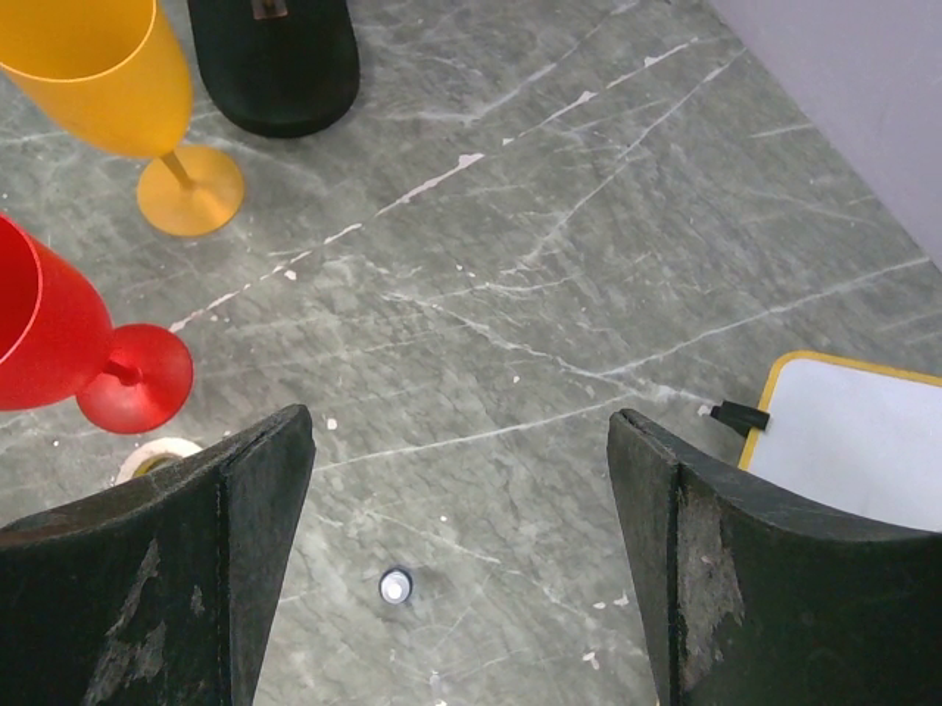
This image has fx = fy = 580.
Prompt: Tell me the distance from the viewpoint to the whiteboard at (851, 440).
Response: 0.368m

Prompt: In which direction and by how much should the end effector translate sideways to align with the whiteboard?
Response: Right by 0.240m

